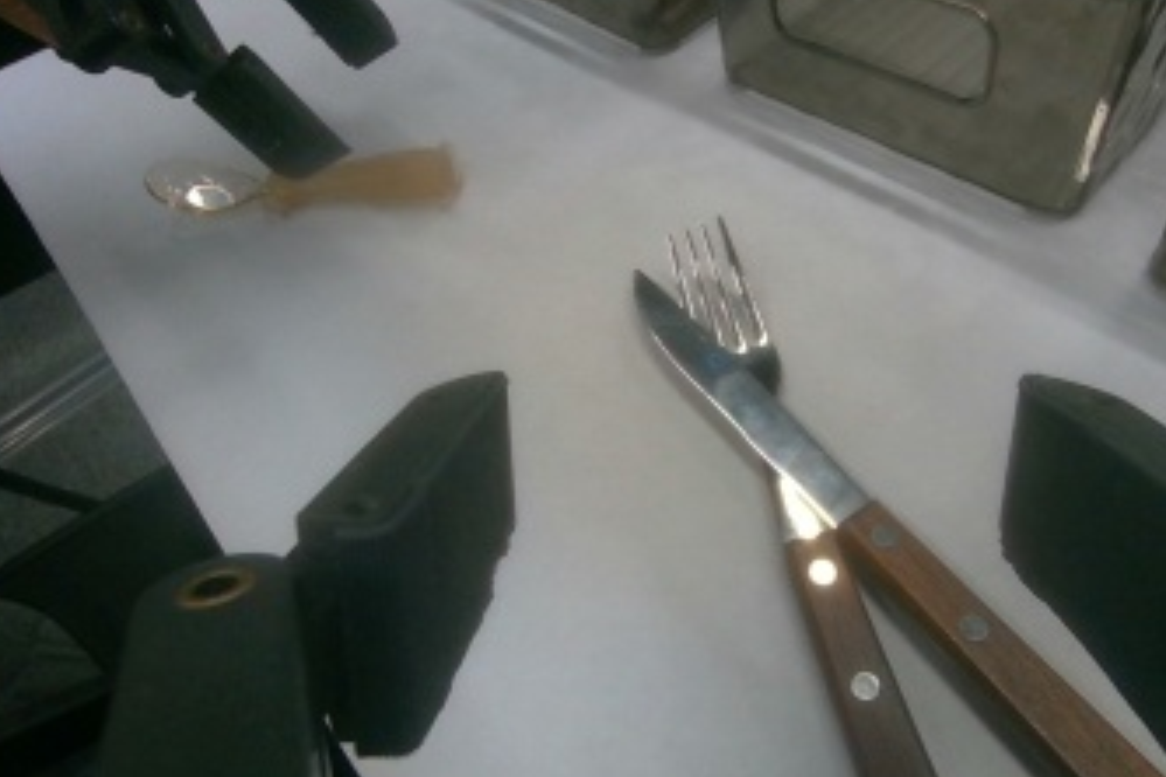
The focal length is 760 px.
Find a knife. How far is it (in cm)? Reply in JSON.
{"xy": [1090, 750], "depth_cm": 14.8}
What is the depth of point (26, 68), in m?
0.409
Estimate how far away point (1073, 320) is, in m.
0.221
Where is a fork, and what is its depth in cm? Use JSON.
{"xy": [884, 740], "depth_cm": 15.5}
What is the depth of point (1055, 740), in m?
0.150
